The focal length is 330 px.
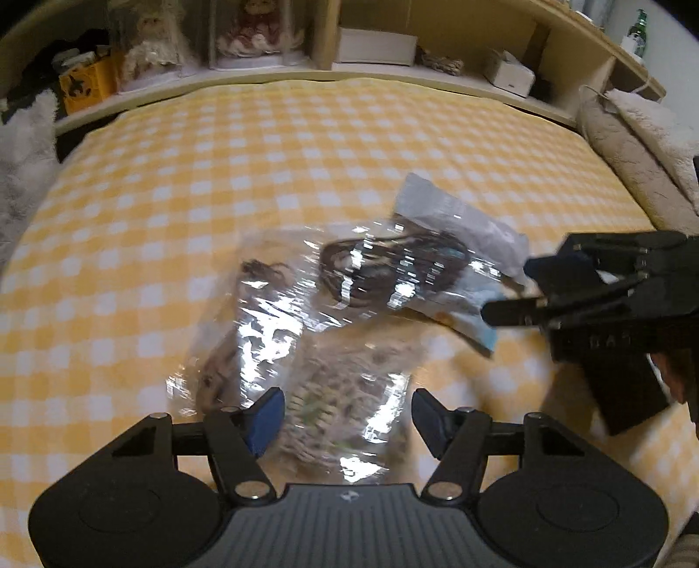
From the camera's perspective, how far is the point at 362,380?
17.2 cm

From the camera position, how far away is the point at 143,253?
0.220 m

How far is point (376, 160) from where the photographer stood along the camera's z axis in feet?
1.103

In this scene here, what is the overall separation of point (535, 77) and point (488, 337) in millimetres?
875

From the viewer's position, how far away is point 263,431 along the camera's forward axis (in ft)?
0.362

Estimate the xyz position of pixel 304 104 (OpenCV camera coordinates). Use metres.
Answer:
(-0.064, -0.307, 0.390)

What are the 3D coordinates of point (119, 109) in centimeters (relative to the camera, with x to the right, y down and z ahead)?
(-39.8, -36.5, 36.9)

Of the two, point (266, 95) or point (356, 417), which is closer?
point (356, 417)

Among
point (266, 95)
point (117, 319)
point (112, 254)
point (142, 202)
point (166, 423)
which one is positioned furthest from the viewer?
point (266, 95)

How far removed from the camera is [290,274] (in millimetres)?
215

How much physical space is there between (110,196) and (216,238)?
14.9 centimetres

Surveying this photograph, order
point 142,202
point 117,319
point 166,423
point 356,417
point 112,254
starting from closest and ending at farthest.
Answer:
point 166,423 → point 356,417 → point 117,319 → point 112,254 → point 142,202

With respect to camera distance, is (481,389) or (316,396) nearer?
(316,396)

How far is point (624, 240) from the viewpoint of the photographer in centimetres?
17.0

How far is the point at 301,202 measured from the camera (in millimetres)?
278

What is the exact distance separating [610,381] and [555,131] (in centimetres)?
61.2

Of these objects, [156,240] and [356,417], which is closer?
[356,417]

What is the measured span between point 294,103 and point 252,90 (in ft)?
0.300

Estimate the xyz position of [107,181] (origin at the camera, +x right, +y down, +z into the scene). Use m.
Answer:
(-0.262, -0.149, 0.259)

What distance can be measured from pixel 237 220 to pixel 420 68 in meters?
0.594

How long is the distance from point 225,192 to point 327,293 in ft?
0.518

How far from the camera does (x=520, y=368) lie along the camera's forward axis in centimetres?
23.1

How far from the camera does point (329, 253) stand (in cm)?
21.3
